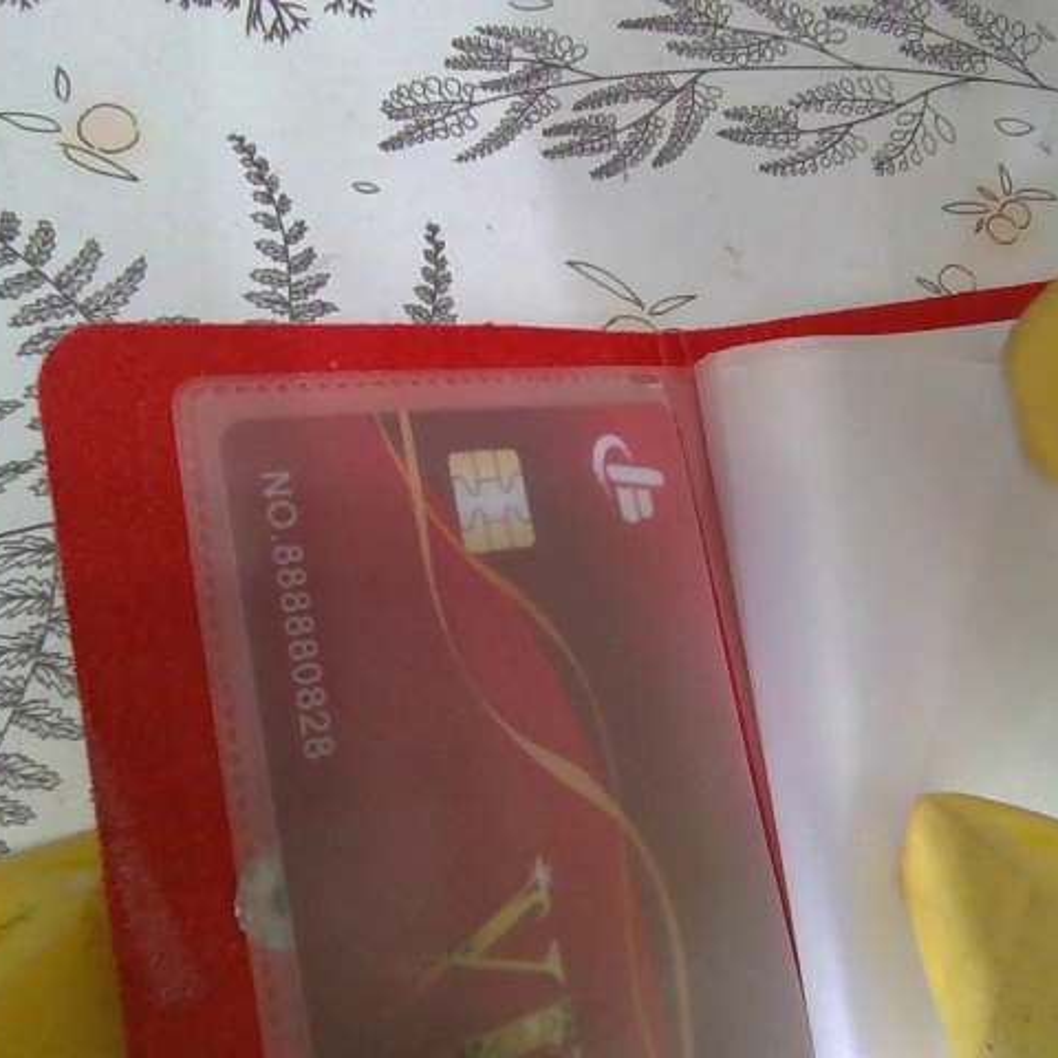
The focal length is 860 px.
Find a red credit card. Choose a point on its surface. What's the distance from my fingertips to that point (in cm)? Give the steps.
Where the fingertips would meet: at (559, 844), depth ≈ 9.4 cm
Red credit card: at (483, 750), depth ≈ 8.5 cm
Ahead = object depth - fingertip depth = 8.5 - 9.4 = -0.9 cm
Right of the fingertips ≈ -0.8 cm
Down from the fingertips ≈ -1.3 cm
Straight-line distance = √(ahead² + right² + down²) = √((-0.9)² + (-0.8)² + (-1.3)²) = 1.8 cm
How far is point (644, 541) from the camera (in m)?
0.098
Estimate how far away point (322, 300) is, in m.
0.111
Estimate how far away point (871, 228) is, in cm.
12.6
